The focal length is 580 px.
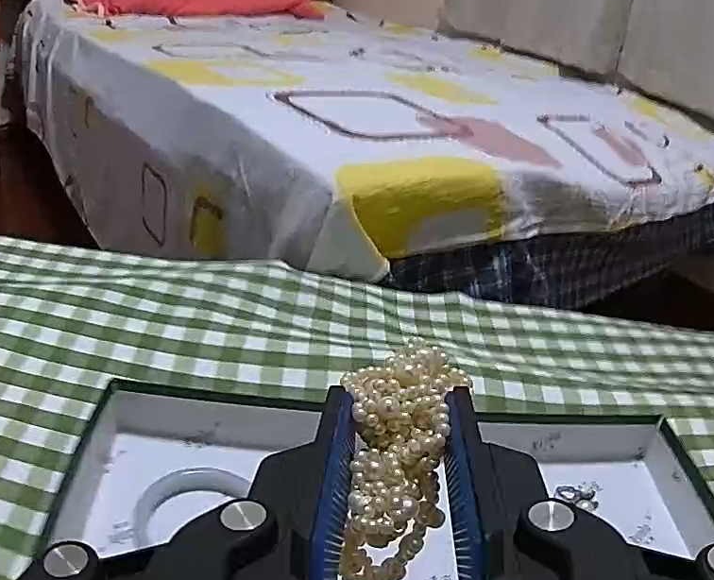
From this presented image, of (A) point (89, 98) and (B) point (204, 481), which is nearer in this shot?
(B) point (204, 481)

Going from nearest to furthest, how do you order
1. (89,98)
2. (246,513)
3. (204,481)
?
(246,513), (204,481), (89,98)

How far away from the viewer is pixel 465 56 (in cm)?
164.8

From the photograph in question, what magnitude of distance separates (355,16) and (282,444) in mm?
2405

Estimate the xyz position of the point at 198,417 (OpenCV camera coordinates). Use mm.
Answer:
(-86, 69, 304)

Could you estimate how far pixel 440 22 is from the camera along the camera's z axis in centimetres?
209.7

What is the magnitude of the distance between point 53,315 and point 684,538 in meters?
0.43

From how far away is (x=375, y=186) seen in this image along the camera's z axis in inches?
20.81

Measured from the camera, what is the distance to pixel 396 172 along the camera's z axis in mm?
557

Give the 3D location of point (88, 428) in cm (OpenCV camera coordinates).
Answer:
(-13.5, 7.0, 26.5)

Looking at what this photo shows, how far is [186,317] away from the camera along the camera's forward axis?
40.6cm

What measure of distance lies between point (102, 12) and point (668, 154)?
1.68 metres

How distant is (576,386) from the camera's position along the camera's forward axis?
38.7cm

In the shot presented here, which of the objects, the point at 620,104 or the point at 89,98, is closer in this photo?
the point at 89,98

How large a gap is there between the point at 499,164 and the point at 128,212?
2.004 ft

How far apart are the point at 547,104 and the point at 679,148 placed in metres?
0.35

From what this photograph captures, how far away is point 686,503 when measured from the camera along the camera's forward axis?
0.929 ft

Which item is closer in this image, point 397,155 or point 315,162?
point 315,162

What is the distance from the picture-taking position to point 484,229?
62.6 centimetres

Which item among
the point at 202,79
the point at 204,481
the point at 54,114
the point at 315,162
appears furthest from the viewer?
the point at 54,114

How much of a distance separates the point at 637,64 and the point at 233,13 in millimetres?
1364

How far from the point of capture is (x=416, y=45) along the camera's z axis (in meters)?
1.67

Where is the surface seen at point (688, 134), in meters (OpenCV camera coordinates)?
(0.846, -0.394, 1.283)
